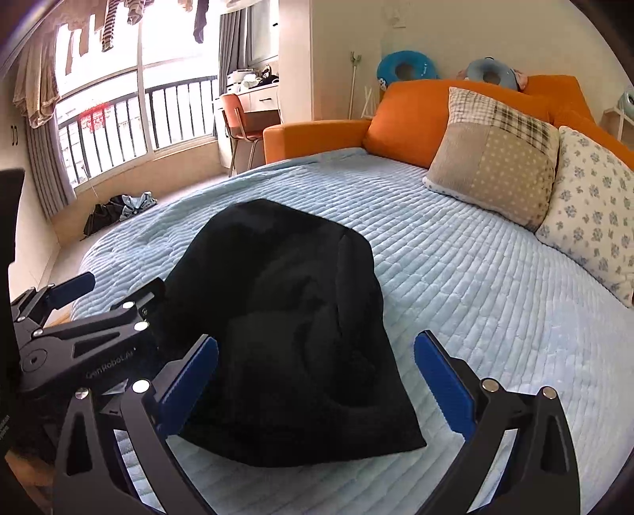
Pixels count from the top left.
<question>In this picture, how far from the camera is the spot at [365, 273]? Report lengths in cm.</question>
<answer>24.6cm.</answer>
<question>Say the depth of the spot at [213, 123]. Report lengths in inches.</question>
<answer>80.4in.</answer>
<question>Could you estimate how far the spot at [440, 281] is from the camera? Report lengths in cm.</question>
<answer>32.6cm.</answer>
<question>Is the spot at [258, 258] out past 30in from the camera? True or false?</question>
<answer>False.</answer>
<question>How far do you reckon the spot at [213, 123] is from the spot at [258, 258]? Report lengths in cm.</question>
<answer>248.1cm.</answer>
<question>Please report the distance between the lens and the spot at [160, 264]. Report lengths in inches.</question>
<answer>14.3in.</answer>
